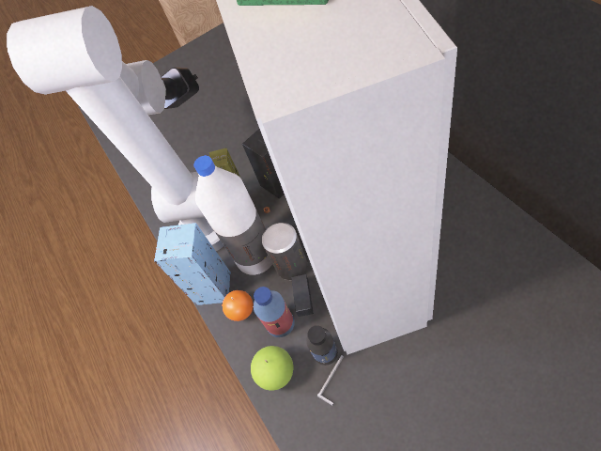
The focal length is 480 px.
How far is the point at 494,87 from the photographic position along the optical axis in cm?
94.2

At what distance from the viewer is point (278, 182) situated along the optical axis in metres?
1.051

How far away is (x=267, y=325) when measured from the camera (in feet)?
2.825

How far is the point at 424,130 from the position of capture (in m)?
0.436

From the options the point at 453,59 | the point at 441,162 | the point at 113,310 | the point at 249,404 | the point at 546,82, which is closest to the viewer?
the point at 453,59

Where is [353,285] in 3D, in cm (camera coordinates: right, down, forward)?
(7.2, 8.1, 64.8)

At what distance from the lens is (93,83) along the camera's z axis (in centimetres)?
62.6

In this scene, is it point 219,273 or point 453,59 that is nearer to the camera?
point 453,59

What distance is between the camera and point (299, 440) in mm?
805

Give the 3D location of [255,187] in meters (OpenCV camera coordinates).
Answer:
(-0.104, -0.089, 1.118)

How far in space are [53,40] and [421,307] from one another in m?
0.646

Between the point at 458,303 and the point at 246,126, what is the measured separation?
0.687 meters

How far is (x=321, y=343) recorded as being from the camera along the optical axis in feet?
2.597

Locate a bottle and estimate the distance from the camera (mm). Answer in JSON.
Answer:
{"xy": [231, 215], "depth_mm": 815}

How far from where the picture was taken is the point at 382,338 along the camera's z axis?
0.850m

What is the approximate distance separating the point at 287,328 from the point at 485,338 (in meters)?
0.352

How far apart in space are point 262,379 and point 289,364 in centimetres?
5.3

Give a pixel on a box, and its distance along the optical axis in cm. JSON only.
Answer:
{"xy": [301, 295], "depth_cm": 91.6}
